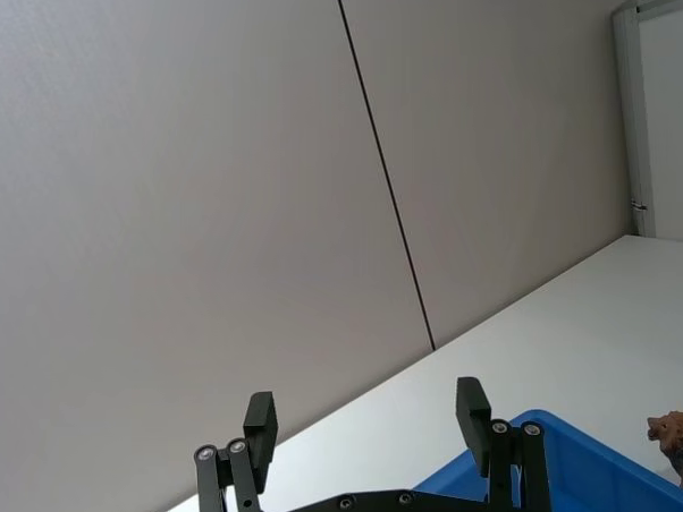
In this image, the depth of the spot at (522, 248) is roughly 0.657 m.
The scene depth at the spot at (664, 67) is 0.604 m.
From the lens, the spot at (201, 436) is about 0.482 m away.
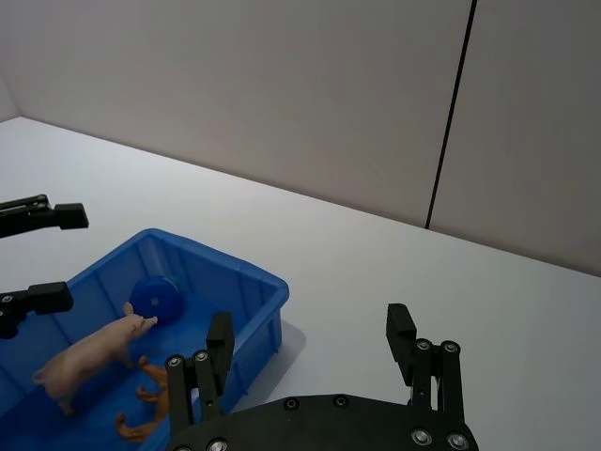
In this image, the depth of the spot at (72, 47) is roughly 0.653 m.
The scene depth at the spot at (171, 156) is 0.676 m.
From the lens, the spot at (139, 200) is about 0.567 m away.
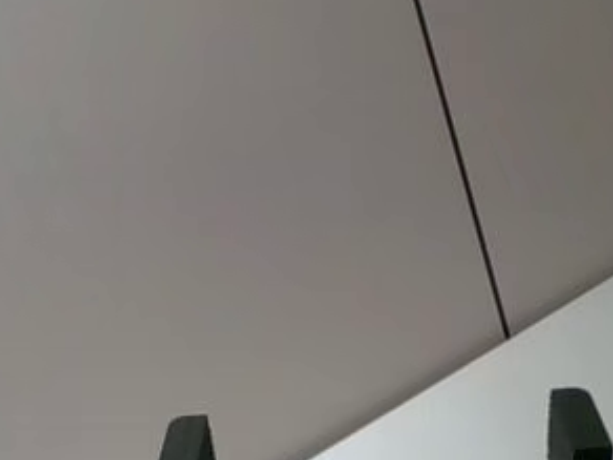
In this image, the depth of the spot at (378, 431) is roughly 0.556 m.
The scene depth at the spot at (458, 267) is 0.582 m.
From the lens, the spot at (152, 87) is about 0.465 m away.
